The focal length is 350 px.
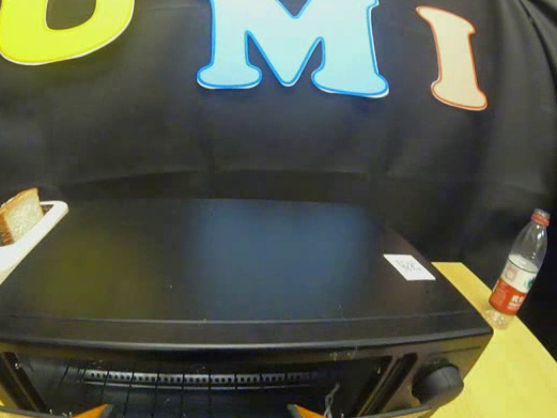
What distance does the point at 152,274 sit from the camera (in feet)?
0.646

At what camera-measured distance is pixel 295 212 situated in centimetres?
33.2

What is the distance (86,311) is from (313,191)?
0.519 metres

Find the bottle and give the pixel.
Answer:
[519, 269]

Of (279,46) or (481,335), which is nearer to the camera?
(481,335)

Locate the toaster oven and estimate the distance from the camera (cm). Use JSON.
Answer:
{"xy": [225, 310], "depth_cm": 16.8}

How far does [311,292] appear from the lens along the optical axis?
0.634 feet

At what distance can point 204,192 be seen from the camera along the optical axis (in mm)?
587

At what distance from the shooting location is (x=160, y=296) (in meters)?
0.174

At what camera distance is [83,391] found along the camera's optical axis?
0.733 ft

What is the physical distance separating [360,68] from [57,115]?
543 mm

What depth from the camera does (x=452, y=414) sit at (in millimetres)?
294

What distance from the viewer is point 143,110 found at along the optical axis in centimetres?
52.3

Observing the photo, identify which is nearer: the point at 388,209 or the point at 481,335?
the point at 481,335

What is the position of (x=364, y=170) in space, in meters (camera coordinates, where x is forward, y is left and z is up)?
(0.645, -0.165, 0.088)

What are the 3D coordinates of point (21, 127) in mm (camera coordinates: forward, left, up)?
(466, 427, 192)

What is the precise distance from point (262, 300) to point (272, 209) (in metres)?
0.164

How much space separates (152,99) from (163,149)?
10.1 centimetres

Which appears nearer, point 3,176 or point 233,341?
point 233,341
